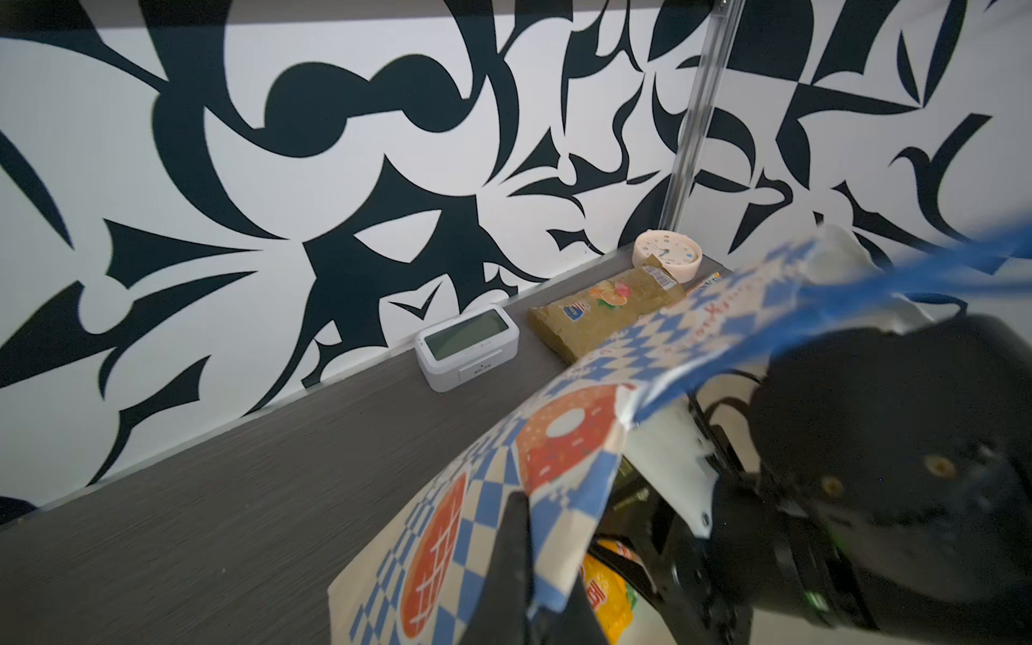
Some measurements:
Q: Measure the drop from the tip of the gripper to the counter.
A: 29 centimeters
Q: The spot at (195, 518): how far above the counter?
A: 0 centimeters
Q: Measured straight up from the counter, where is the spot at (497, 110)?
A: 27 centimeters
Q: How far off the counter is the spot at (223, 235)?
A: 20 centimeters
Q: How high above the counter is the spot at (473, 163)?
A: 21 centimeters
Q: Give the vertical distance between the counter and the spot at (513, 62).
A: 33 centimeters
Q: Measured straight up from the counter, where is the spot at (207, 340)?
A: 9 centimeters
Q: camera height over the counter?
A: 39 centimeters
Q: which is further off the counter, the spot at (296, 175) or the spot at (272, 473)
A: the spot at (296, 175)
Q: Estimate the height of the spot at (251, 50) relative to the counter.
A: 35 centimeters
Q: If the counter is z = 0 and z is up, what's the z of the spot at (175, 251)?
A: 19 centimeters
